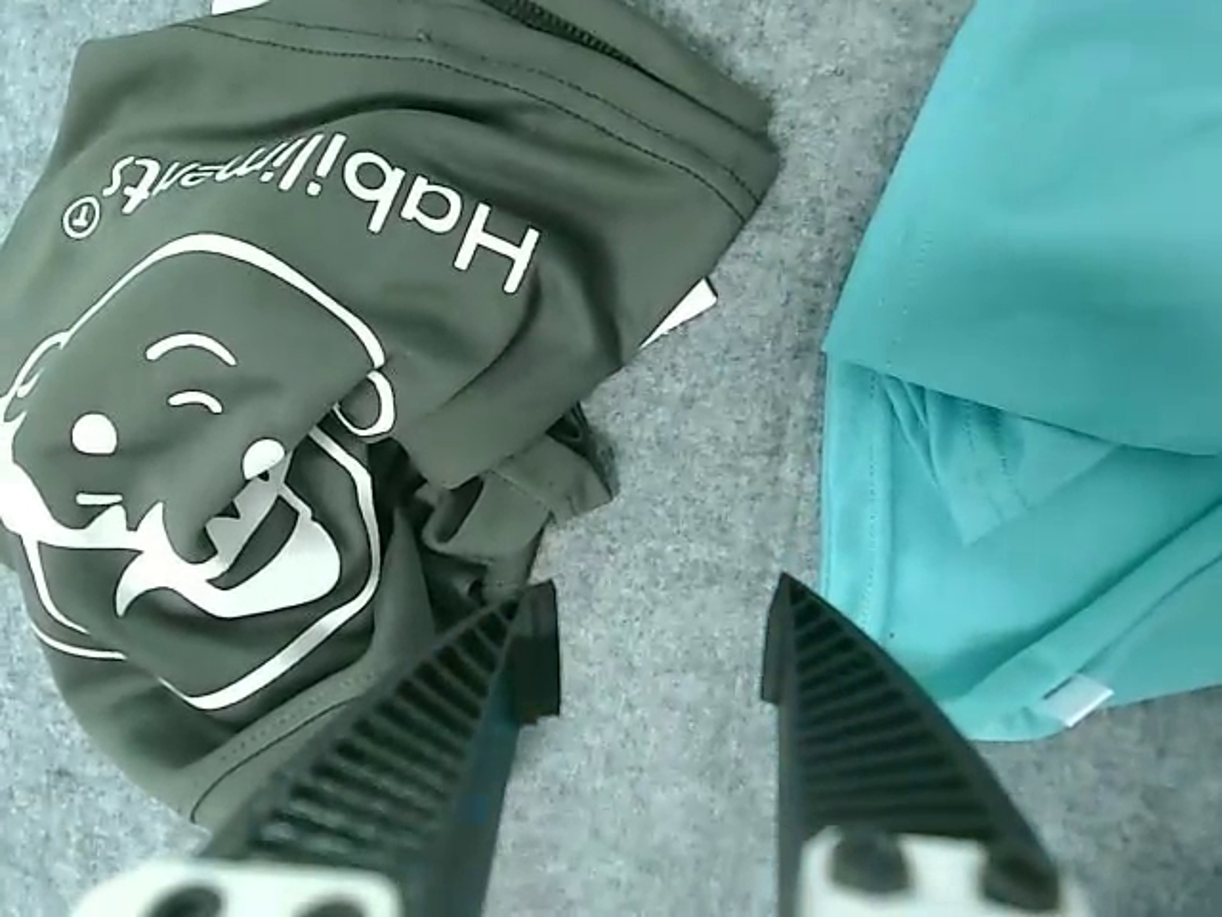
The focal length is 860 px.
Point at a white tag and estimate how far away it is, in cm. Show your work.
Position in the image: (1079, 696)
Edge pixels: (1054, 716), (1098, 683)
Span in pixels = sqrt((1098 - 1054)^2 + (716 - 683)^2) = 55 px
Actual span ≈ 1.5 cm
Distance = focal length * actual span / span in pixels = 860 * 1.5 / 55 = 23.5 cm
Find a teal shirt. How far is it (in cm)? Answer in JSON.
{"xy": [1024, 440], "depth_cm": 23.2}
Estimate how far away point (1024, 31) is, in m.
0.23
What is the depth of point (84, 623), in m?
0.21
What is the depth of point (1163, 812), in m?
0.24
